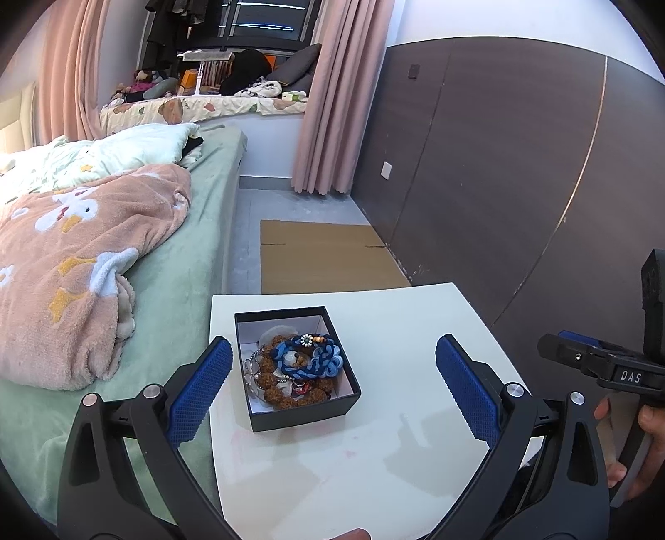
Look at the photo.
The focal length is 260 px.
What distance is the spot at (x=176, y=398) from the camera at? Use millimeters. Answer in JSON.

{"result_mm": 62}

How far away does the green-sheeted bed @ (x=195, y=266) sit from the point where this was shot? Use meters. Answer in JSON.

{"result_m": 0.390}

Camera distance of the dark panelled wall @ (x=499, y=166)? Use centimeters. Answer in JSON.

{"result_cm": 68.1}

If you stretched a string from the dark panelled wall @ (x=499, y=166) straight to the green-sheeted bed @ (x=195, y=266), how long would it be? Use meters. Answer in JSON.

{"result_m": 0.911}

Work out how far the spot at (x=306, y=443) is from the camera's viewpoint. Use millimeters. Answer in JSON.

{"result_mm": 214}

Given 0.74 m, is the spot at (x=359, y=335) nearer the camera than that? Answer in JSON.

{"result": true}

